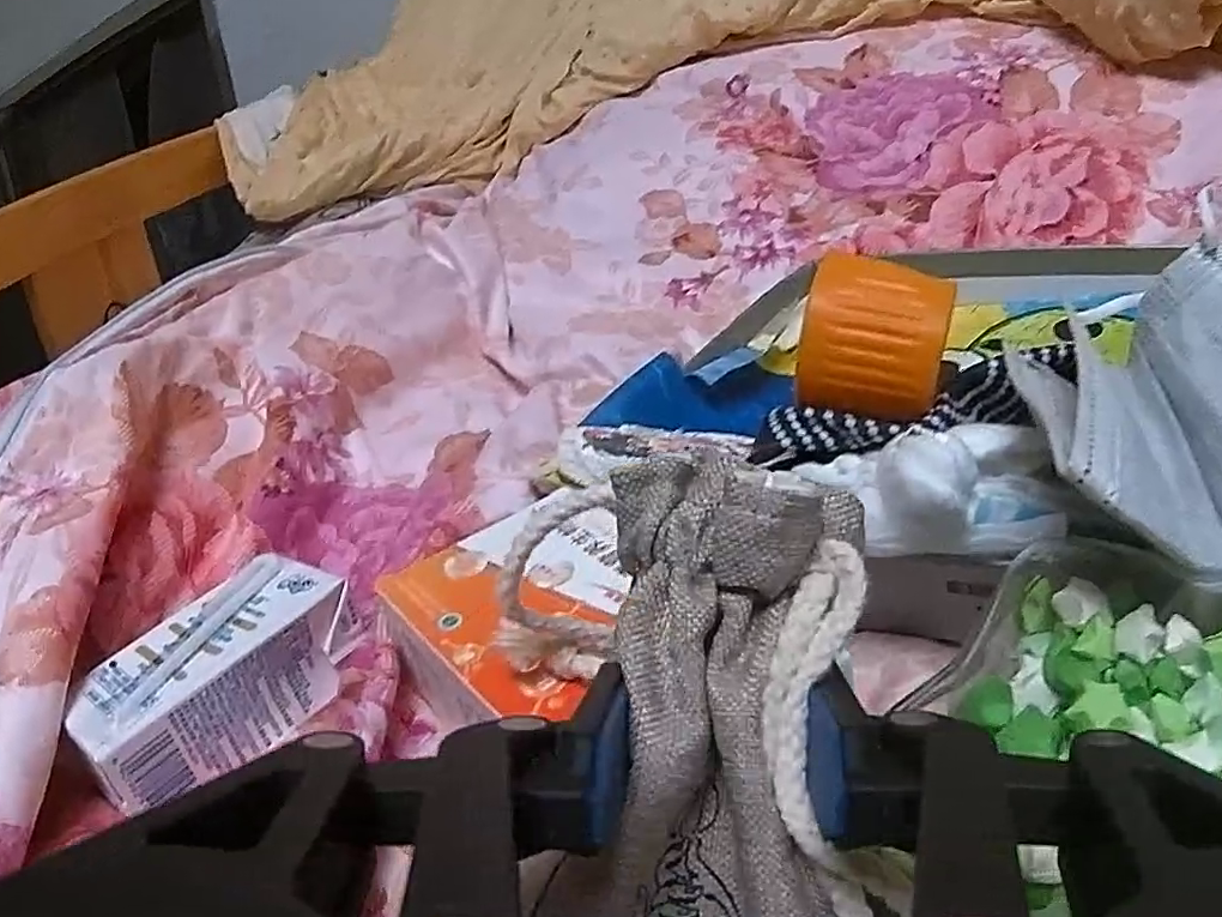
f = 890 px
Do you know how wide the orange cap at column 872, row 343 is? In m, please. 0.040
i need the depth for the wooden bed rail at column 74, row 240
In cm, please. 52.8
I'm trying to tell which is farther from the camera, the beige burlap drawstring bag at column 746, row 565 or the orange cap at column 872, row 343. orange cap
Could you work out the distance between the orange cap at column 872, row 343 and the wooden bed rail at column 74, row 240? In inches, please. 24.3
